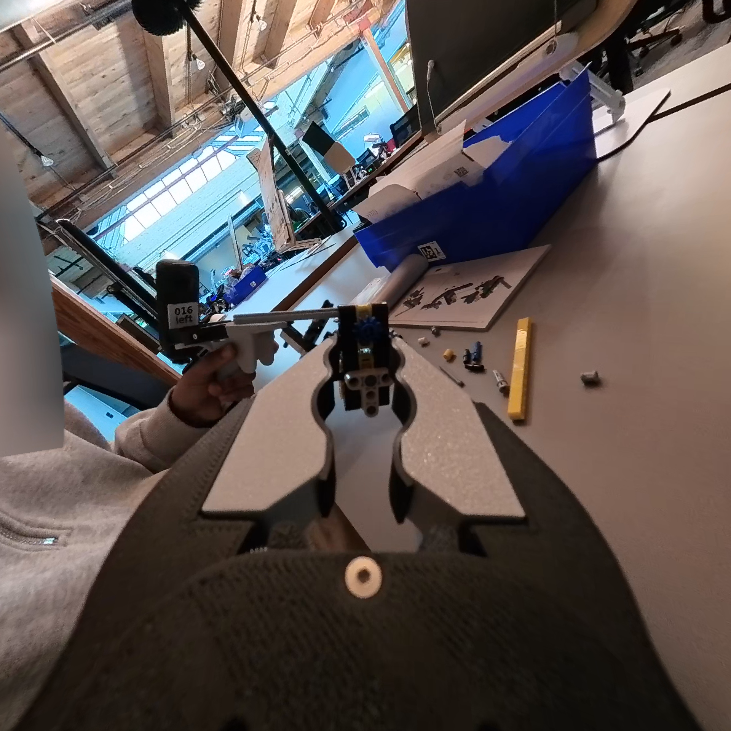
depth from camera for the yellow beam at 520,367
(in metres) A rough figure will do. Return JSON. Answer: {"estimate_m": 0.22}
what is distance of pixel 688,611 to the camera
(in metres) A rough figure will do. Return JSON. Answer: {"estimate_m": 0.11}
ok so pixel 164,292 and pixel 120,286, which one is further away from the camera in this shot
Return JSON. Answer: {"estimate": "pixel 120,286"}
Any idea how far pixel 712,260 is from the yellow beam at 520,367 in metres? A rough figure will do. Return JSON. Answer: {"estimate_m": 0.13}
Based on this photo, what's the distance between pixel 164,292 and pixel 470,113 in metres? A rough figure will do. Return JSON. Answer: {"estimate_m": 0.48}
